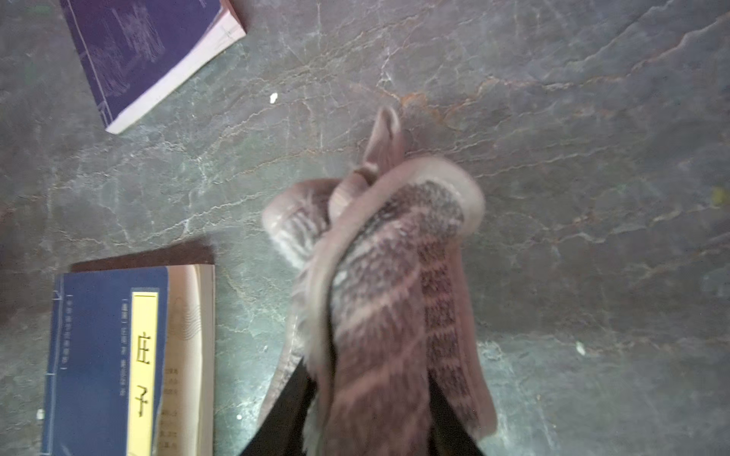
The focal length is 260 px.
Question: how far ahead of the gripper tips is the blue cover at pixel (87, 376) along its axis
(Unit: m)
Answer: Approximately 0.051m.

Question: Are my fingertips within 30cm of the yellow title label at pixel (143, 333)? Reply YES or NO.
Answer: YES

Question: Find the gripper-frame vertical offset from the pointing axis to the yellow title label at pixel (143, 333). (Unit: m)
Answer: Move 0.039m down.

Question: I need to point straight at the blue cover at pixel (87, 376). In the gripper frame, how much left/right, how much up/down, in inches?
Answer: Move 7.5in left and 3.1in down.

